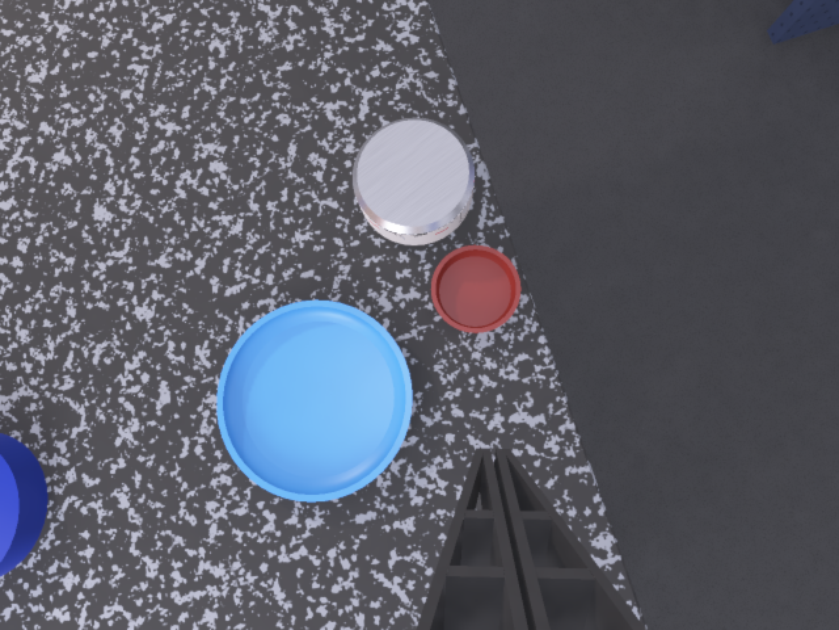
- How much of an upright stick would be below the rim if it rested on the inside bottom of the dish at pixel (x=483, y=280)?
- 1.0 centimeters
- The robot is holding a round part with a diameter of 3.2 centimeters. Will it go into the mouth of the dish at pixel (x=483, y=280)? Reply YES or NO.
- YES
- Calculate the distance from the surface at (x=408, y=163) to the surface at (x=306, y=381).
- 16.9 centimeters
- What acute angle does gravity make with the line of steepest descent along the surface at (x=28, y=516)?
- 0°
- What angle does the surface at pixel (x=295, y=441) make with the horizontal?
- 0°
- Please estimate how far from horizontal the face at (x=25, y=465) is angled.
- 90°
